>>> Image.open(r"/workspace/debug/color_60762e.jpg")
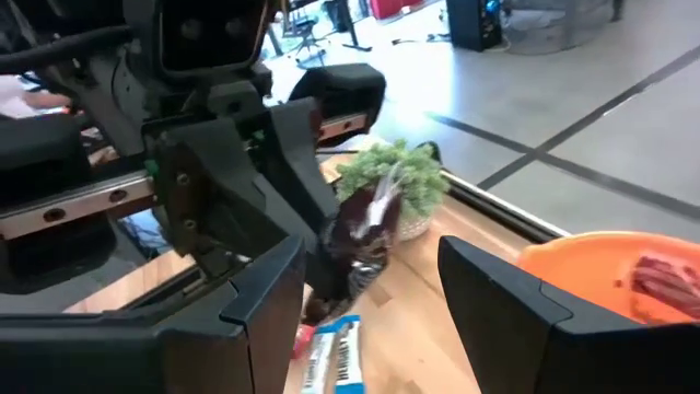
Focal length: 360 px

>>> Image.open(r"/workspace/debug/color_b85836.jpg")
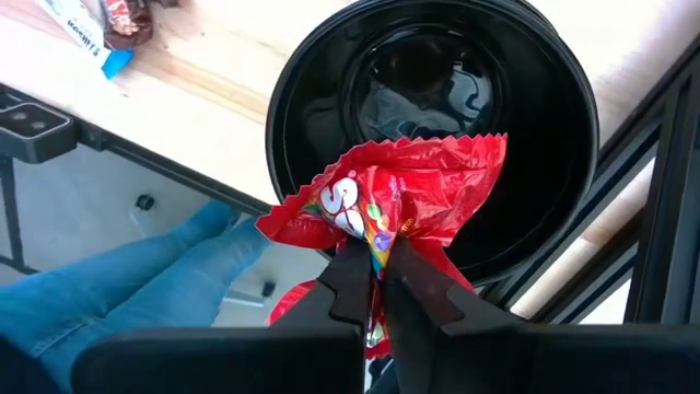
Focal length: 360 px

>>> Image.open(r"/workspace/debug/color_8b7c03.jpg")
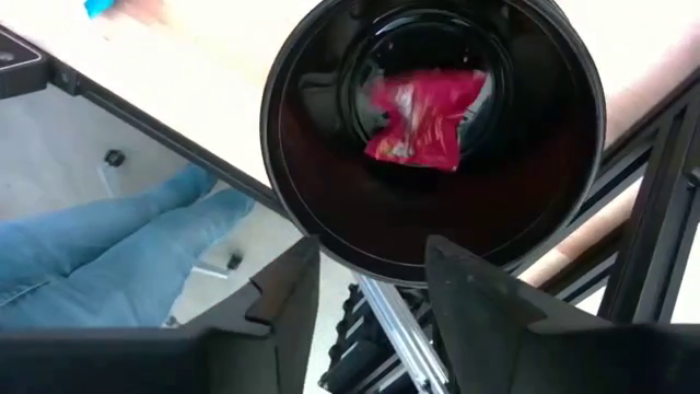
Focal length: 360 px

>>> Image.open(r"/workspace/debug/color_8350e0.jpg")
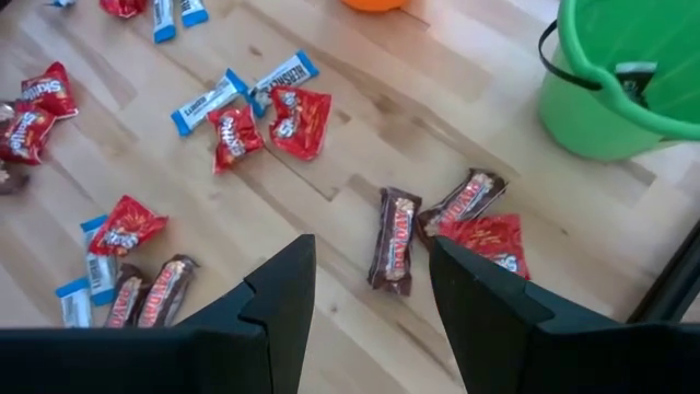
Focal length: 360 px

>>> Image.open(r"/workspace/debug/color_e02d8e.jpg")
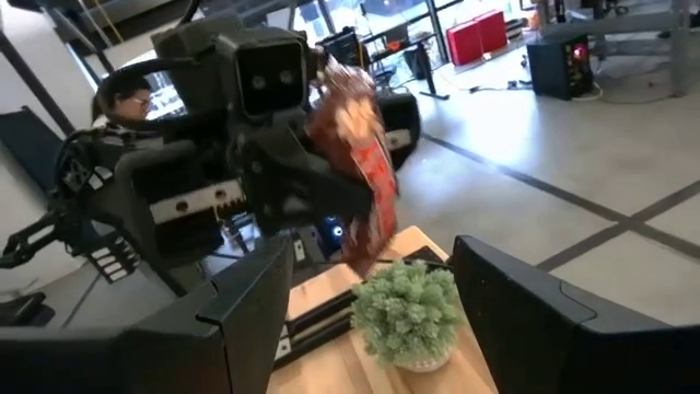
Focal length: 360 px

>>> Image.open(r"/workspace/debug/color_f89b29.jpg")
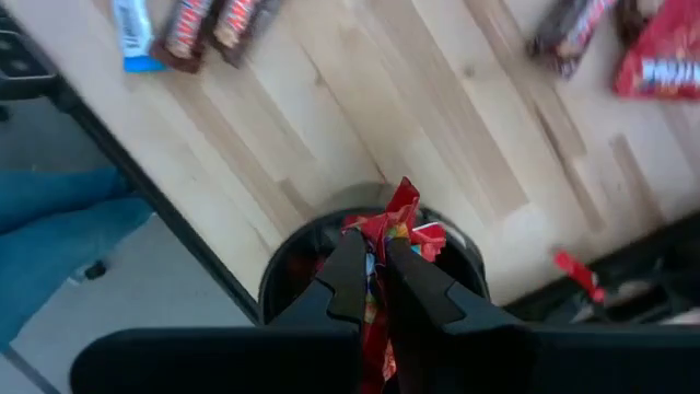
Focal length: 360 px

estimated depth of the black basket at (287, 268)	0.23 meters
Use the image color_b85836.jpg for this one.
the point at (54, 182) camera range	1.60 meters
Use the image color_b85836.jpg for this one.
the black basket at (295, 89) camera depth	0.16 meters
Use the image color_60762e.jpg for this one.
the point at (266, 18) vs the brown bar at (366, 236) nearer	the brown bar at (366, 236)
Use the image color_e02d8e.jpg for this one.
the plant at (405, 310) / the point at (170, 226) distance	0.32 meters
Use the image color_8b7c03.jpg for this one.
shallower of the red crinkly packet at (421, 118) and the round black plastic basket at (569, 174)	the round black plastic basket
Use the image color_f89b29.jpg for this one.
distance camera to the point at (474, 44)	0.28 meters
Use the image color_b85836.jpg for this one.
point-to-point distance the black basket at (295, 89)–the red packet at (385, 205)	0.09 meters
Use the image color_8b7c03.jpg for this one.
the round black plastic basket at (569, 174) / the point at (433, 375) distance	0.19 meters
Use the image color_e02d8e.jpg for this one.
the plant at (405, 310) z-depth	0.43 meters
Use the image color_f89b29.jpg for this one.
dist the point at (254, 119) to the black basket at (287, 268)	0.15 meters
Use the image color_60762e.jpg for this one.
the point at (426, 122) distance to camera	2.58 meters
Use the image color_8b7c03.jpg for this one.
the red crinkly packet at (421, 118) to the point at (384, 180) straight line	0.05 meters
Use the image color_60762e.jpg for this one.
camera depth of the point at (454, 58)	3.39 meters
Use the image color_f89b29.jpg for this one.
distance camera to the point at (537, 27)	0.27 meters
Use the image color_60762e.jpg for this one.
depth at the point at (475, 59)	3.21 meters
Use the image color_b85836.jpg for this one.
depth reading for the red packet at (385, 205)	0.09 meters
